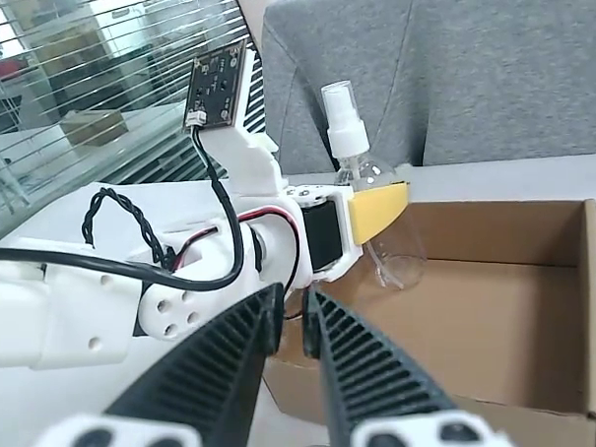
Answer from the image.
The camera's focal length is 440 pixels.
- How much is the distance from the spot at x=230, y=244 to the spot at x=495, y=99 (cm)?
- 30.6 centimetres
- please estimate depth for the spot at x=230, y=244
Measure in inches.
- 8.0 inches
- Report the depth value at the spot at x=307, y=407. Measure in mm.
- 246 millimetres
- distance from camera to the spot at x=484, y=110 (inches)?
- 15.9 inches
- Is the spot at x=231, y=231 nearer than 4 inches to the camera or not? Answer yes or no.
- no
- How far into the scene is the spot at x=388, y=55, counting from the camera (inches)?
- 16.2 inches
